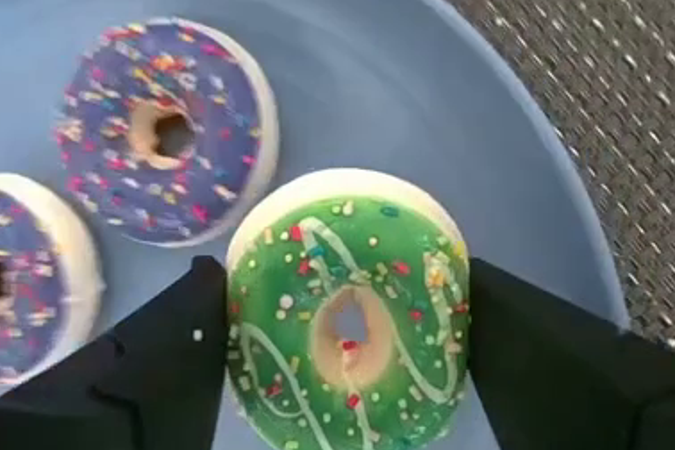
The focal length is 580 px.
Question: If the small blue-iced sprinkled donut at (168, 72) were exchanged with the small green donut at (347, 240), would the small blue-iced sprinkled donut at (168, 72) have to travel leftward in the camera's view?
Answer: no

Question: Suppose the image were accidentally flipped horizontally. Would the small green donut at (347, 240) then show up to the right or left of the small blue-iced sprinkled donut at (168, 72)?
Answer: left

